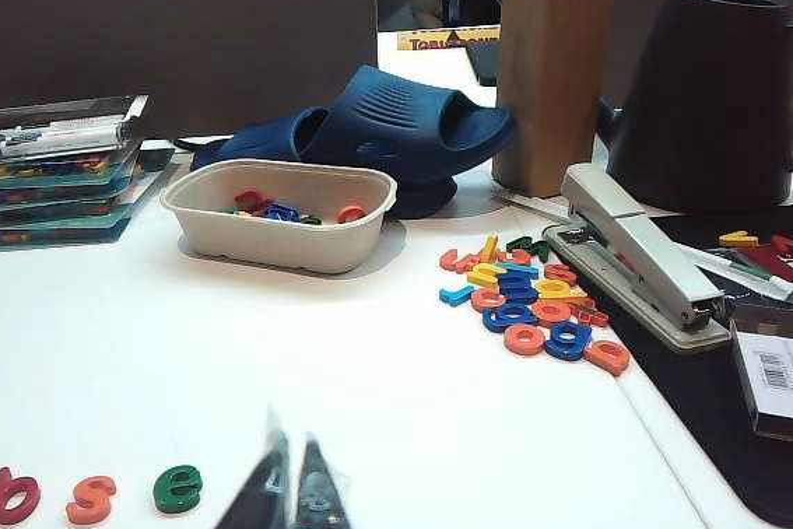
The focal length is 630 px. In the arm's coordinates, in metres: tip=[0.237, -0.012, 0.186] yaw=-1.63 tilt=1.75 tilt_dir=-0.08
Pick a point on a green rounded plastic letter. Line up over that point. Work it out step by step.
Green rounded plastic letter: at (176, 487)
Where the gripper would land: below the picture
Gap right in the picture ≈ -0.089 m
Gap up in the picture ≈ 0.157 m
Picture right, in the arm's axes = (cos(yaw), sin(yaw)) = (cos(-1.63), sin(-1.63)) = (-0.059, -0.998)
Picture up, in the arm's axes = (-sin(yaw), cos(yaw)) = (0.998, -0.059)
Move = gap right × picture right + gap up × picture up = -0.089 × (-0.059, -0.998) + 0.157 × (0.998, -0.059) = (0.162, 0.080) m
Goal = tip + move = (0.237, -0.012) + (0.162, 0.080) = (0.399, 0.068) m
Distance to move = √(0.162² + 0.080²) = 0.181 m
Lined up already (within 0.02 m)? 0.181 ≥ 0.02, so no
